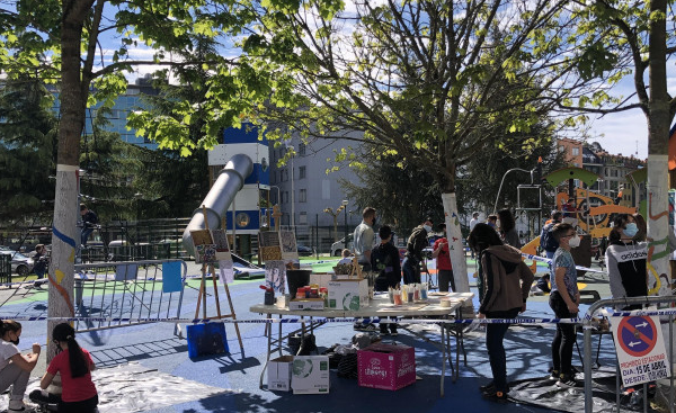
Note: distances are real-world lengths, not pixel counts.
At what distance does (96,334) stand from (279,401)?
5.74 metres

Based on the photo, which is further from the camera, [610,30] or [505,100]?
[505,100]

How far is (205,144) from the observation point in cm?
929

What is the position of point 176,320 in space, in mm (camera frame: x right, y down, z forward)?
(-1832, 1292, 6720)

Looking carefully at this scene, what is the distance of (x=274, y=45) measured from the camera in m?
8.62

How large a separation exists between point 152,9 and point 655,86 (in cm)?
696

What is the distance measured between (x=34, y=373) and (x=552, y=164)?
1397 inches

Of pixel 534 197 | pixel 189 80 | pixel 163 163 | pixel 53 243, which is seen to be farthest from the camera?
pixel 163 163

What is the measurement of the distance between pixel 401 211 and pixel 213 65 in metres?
31.1

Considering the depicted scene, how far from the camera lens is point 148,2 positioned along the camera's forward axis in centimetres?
889

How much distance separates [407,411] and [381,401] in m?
0.47

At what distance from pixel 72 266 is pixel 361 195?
33448 mm

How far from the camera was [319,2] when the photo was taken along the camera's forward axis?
8.83 m

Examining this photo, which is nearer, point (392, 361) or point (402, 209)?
point (392, 361)

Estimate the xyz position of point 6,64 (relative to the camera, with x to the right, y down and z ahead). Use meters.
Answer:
(-4.85, -2.08, 8.82)

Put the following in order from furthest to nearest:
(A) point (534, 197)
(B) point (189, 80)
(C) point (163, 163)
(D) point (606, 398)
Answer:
(C) point (163, 163) → (A) point (534, 197) → (B) point (189, 80) → (D) point (606, 398)

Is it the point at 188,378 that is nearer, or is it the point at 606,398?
the point at 606,398

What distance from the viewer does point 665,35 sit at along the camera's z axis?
5.94 metres

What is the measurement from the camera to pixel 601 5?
5864 mm

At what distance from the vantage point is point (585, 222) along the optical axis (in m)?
21.5

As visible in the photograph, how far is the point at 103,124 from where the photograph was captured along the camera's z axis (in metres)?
38.9

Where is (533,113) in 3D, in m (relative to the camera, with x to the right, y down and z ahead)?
(2.96, -1.41, 8.83)

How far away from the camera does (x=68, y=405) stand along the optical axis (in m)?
6.04
